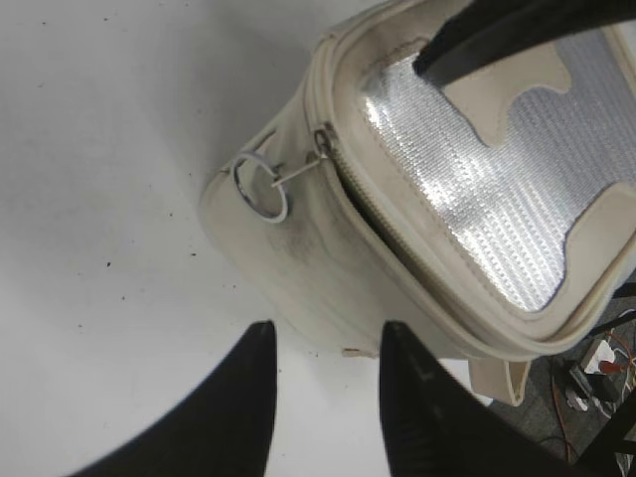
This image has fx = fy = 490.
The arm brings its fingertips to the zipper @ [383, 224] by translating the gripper 18 millimetres to the right, 18 millimetres up and 49 millimetres forward.
